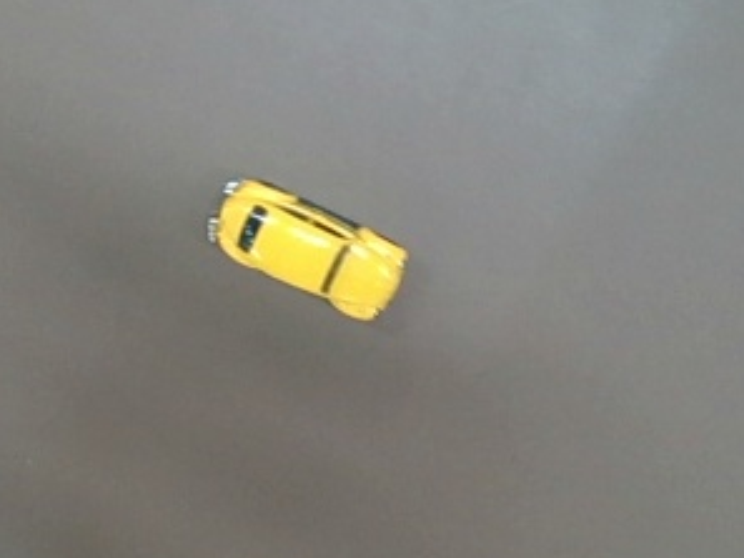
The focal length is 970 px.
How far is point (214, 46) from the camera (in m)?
0.537
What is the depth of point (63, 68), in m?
0.546
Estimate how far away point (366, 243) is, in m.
0.525
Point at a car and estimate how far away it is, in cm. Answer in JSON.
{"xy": [264, 226], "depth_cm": 51.9}
